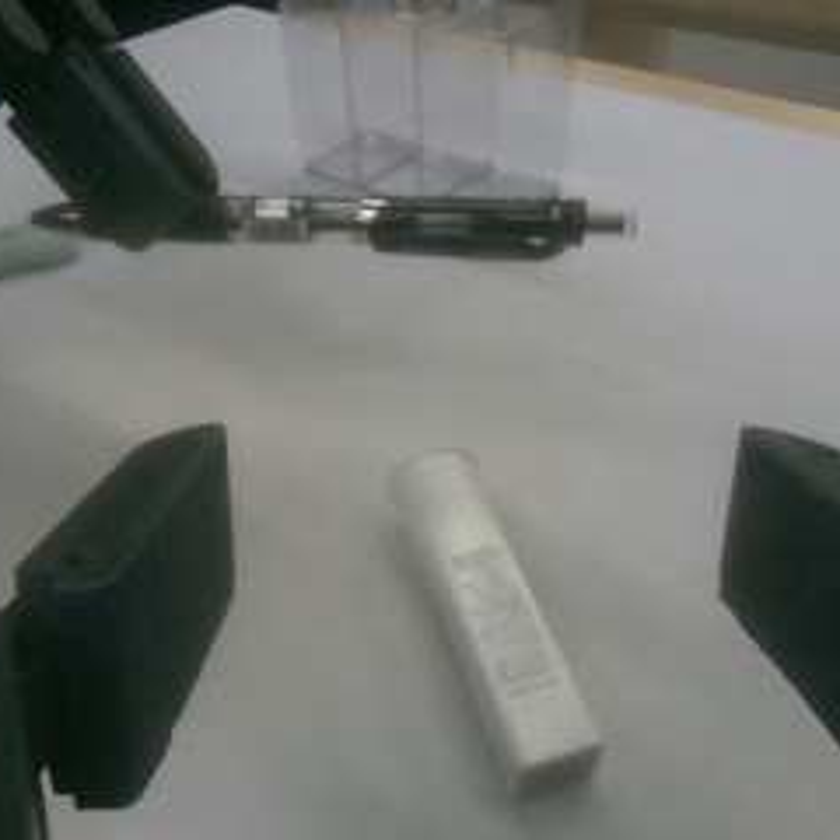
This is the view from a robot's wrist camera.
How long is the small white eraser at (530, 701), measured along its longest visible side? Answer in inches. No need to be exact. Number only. 3
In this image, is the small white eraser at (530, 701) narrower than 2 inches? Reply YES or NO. YES
